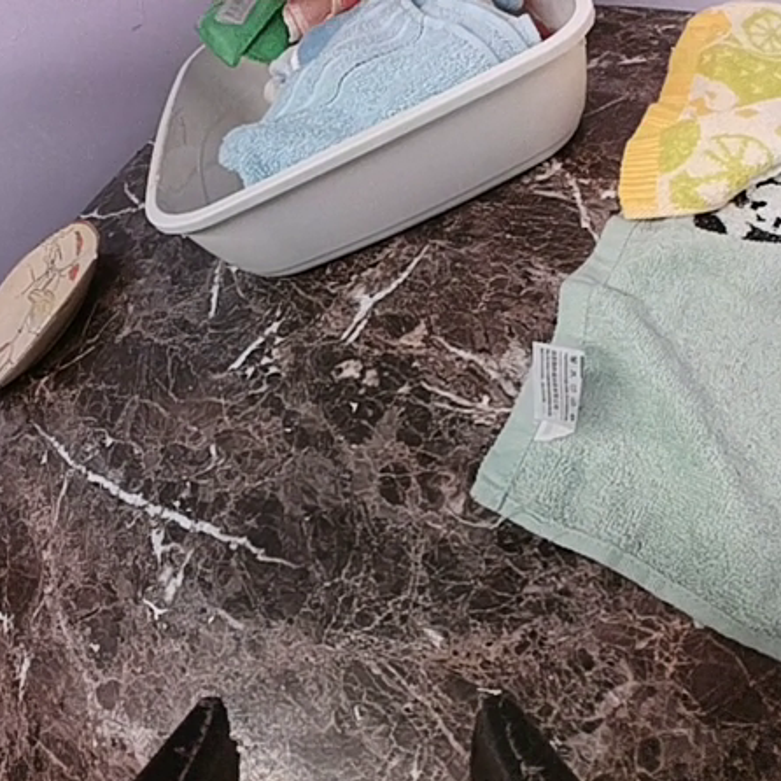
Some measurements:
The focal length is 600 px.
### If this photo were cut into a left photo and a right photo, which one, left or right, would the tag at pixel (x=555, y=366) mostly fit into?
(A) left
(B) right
B

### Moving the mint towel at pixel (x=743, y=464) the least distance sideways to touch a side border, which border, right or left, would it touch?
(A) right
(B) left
A

